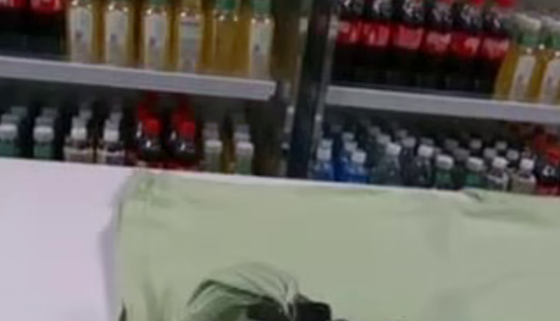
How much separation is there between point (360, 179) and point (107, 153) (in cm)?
57.1

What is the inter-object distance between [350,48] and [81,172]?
2.921 ft

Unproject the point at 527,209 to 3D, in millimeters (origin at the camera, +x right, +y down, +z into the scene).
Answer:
(231, 46, 551)

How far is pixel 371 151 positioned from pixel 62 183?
1035 millimetres

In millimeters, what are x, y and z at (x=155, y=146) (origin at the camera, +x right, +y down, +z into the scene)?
(-271, -30, 1245)

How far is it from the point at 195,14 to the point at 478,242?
0.862 metres

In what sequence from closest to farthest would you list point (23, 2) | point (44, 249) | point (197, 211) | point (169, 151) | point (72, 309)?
point (72, 309), point (44, 249), point (197, 211), point (23, 2), point (169, 151)

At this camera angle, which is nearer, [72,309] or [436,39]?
[72,309]

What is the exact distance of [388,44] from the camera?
4.267ft

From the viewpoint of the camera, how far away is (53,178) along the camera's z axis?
470mm

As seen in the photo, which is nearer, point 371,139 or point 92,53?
point 92,53

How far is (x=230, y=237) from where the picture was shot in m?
0.419

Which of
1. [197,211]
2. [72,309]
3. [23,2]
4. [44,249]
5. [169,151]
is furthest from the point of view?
[169,151]

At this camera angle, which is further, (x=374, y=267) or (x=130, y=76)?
(x=130, y=76)

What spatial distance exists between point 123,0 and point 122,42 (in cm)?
8.3

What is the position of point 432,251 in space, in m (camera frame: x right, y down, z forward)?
(0.118, 0.071, 0.456)

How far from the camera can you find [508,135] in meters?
1.601

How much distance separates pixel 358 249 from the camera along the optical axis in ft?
1.429

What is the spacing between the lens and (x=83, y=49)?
3.815 ft

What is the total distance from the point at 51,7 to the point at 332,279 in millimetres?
961

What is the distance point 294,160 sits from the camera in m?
1.234

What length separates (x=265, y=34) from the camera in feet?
4.029

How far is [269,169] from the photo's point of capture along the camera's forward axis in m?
1.285
